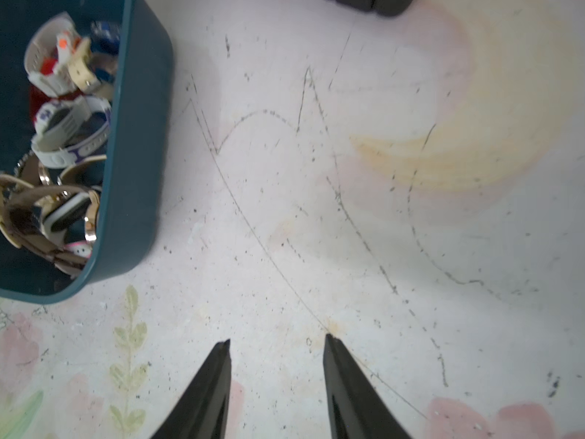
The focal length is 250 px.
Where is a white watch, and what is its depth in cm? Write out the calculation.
Location: (49, 140)
Opposite edges: (71, 101), (71, 165)
Size in pixels = 165 - 101 = 64 px
True size: about 4.9 cm
Distance = focal length * true size / size in pixels = 250 * 4.9 / 64 = 19.1 cm
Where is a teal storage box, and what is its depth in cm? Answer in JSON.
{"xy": [0, 269], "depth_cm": 21.0}
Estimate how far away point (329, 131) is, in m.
0.193
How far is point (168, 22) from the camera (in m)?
0.239
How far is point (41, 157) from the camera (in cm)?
17.8
